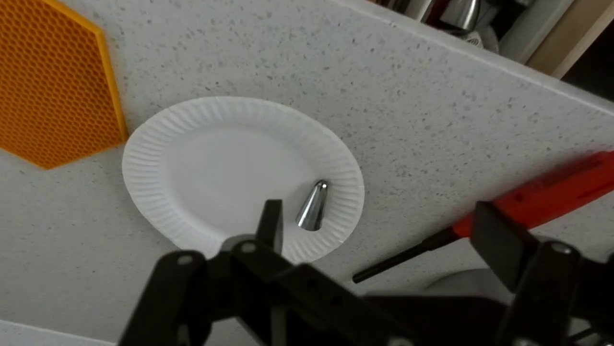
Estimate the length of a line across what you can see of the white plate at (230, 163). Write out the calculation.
Actual size ≈ 22.3 cm
Edge pixels: (122, 171), (364, 185)
Size in pixels = sqrt((364 - 122)^2 + (185 - 171)^2) = 242 px
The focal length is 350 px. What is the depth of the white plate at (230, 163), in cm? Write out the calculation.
Depth = focal length * actual size / size in pixels = 350 * 22.3 / 242 = 32.3 cm
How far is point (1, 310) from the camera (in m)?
0.575
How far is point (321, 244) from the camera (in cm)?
38.1
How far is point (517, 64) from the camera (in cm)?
26.6
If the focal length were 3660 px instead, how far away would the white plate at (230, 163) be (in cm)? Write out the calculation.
Depth = focal length * actual size / size in pixels = 3660 * 22.3 / 242 = 337.3 cm
